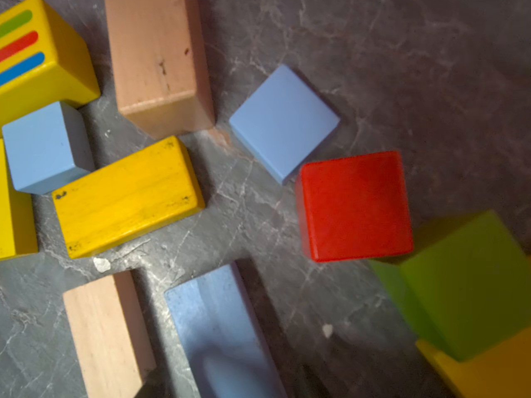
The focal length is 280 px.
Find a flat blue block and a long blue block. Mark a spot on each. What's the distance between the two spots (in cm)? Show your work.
Flat blue block: at (282, 121), depth: about 10.3 cm
Long blue block: at (214, 323), depth: about 10.5 cm
Gap in the image plane: about 7.5 cm
Depth gap = 10.5 - 10.3 = 0.2 cm
Straight-line distance = sqrt(gap in the image plane^2 + depth gap^2) = sqrt(7.5^2 + 0.2^2) = 7.5 cm
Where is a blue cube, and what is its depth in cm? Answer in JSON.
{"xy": [45, 148], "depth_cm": 12.0}
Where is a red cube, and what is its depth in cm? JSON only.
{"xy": [354, 206], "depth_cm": 8.5}
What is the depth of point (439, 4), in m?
0.110
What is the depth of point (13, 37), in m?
0.108
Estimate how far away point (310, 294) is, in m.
0.114
